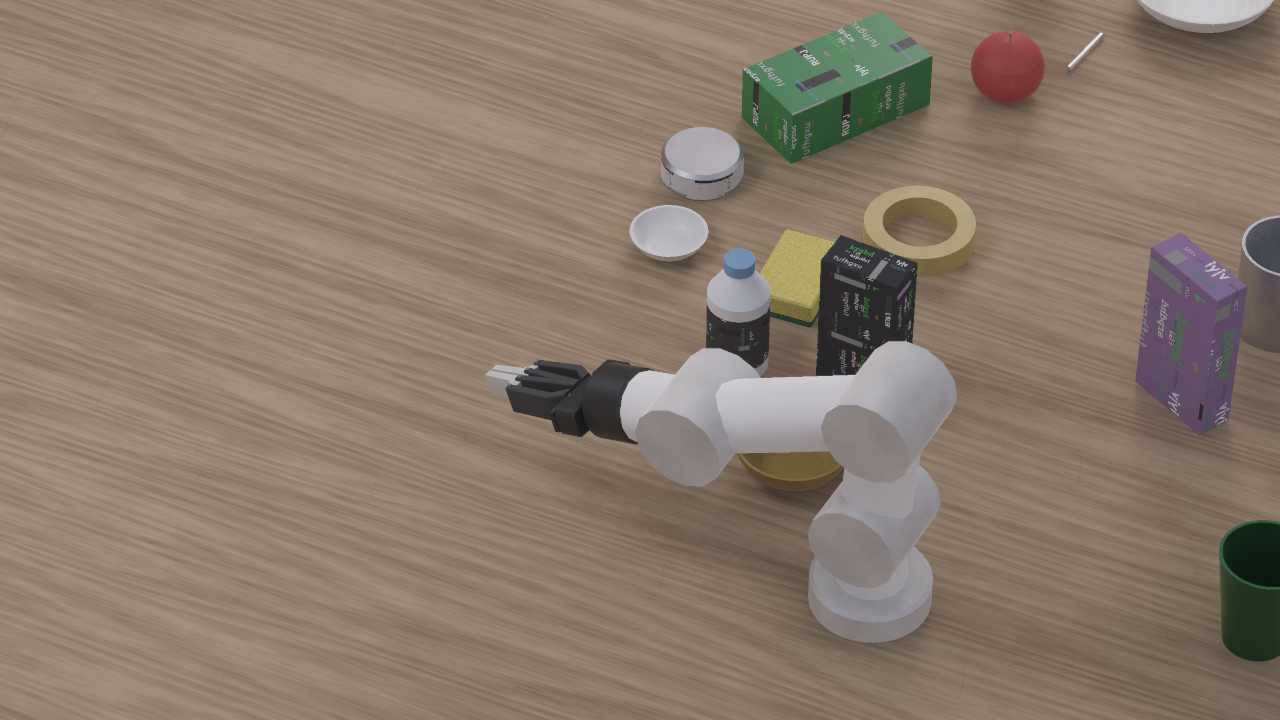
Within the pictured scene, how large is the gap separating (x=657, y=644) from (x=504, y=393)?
29.0cm

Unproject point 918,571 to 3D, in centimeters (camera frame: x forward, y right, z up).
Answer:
(360.7, 25.5, -19.4)

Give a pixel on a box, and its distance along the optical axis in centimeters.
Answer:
(862, 304), 371.9 centimeters

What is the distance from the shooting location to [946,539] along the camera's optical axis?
368.6 cm

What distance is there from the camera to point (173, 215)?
4025 millimetres

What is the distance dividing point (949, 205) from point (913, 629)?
577 mm

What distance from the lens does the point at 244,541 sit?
368.3 centimetres

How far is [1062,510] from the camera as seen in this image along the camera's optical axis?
3714 millimetres

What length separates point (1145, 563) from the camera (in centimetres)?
366.3

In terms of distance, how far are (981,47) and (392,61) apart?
62.8 cm

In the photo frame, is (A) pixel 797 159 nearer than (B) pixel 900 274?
No

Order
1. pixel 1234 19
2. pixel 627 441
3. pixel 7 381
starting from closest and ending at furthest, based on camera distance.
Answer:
pixel 627 441 < pixel 7 381 < pixel 1234 19

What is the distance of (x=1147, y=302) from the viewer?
377.0 centimetres

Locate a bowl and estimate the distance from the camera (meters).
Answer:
(668,232), 4.000 meters

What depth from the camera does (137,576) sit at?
3.649 meters

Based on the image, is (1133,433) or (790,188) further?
(790,188)

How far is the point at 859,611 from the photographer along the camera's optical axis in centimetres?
357.0

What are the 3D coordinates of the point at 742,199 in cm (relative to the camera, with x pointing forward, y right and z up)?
(404.4, 10.5, 16.5)

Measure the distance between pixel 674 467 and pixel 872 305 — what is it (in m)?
0.300
